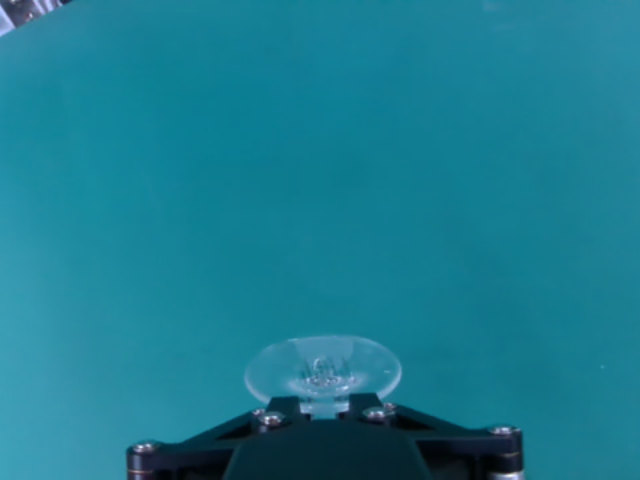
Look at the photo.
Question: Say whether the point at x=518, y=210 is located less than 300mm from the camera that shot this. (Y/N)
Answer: N.

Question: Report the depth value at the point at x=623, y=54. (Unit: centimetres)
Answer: About 43.4cm.

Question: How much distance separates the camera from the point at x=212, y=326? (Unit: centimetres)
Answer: About 42.2cm.

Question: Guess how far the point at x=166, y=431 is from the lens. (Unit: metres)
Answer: About 0.411m.

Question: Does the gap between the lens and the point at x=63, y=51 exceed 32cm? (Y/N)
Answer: Y.

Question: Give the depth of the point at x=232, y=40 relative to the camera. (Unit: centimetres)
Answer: About 46.0cm.

